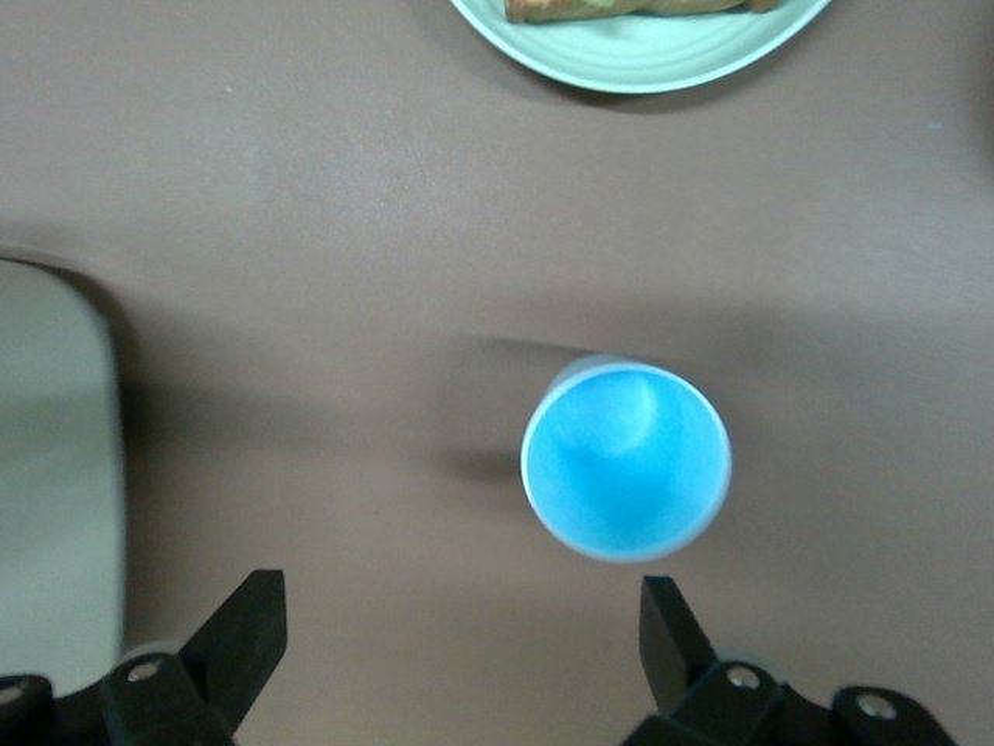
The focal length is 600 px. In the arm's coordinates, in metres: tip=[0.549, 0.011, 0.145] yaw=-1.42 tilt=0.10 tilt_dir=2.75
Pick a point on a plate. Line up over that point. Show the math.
Plate: at (637, 53)
Going straight down, the gripper lands at: (497, 448)
Offset right in the image ≈ 0.067 m
Offset up in the image ≈ 0.183 m
Image right, in the arm's axes = (cos(yaw), sin(yaw)) = (cos(-1.42), sin(-1.42)) = (0.150, -0.989)
Image up, in the arm's axes = (-sin(yaw), cos(yaw)) = (0.989, 0.150)
Move = offset right · image right + offset up · image up = 0.067 · (0.150, -0.989) + 0.183 · (0.989, 0.150) = (0.191, -0.039) m
Target = tip + move = (0.549, 0.011) + (0.191, -0.039) = (0.740, -0.028) m
Length of the move = √(0.191² + (-0.039)²) = 0.195 m
Lined up before moving (within 0.02 m)? 0.195 ≥ 0.02, so no
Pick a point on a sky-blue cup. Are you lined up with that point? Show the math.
Sky-blue cup: at (626, 449)
Going straight down, the gripper lands at: (497, 448)
Offset right in the image ≈ 0.066 m
Offset up in the image ≈ 0.000 m
Image right, in the arm's axes = (cos(yaw), sin(yaw)) = (cos(-1.42), sin(-1.42)) = (0.150, -0.989)
Image up, in the arm's axes = (-sin(yaw), cos(yaw)) = (0.989, 0.150)
Move = offset right · image right + offset up · image up = 0.066 · (0.150, -0.989) + 0.000 · (0.989, 0.150) = (0.010, -0.065) m
Target = tip + move = (0.549, 0.011) + (0.010, -0.065) = (0.559, -0.054) m
Length of the move = √(0.010² + (-0.065)²) = 0.066 m
Lined up (within 0.02 m)? 0.066 ≥ 0.02, so no
